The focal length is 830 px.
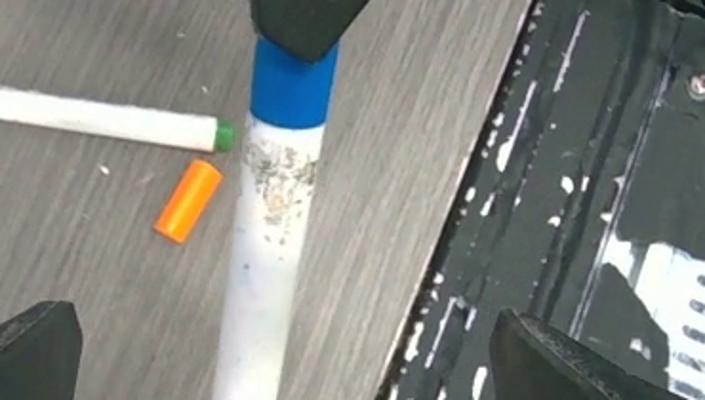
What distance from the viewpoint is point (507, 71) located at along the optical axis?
13.62 inches

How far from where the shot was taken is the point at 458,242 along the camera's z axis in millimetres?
327

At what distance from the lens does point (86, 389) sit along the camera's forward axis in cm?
28.8

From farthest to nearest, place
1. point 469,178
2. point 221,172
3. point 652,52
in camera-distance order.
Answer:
point 652,52 > point 469,178 > point 221,172

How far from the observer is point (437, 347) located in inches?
12.55

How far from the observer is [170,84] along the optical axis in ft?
1.034

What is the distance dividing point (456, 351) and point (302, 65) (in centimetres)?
20.1

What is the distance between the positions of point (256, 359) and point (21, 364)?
6.2cm

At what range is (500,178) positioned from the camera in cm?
33.6

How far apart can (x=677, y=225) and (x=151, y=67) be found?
0.220 meters

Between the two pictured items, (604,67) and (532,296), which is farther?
(604,67)

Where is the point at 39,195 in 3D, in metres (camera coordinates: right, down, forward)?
(-0.116, -0.002, 0.297)

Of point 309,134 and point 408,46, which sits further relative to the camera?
point 408,46

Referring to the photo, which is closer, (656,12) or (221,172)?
(221,172)

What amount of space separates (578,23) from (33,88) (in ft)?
0.731

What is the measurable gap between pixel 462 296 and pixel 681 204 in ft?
0.331

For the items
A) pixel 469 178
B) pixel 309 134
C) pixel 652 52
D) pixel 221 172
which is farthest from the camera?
pixel 652 52

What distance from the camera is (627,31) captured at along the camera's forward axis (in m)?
0.358

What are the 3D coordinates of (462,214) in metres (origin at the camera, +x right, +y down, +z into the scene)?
(0.043, 0.006, 0.331)

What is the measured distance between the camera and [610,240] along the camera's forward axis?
0.338 meters

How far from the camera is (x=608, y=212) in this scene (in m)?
0.341

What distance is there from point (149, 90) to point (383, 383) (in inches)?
5.65

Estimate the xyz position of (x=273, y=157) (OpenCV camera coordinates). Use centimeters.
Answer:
(-1.5, -0.8, 15.0)
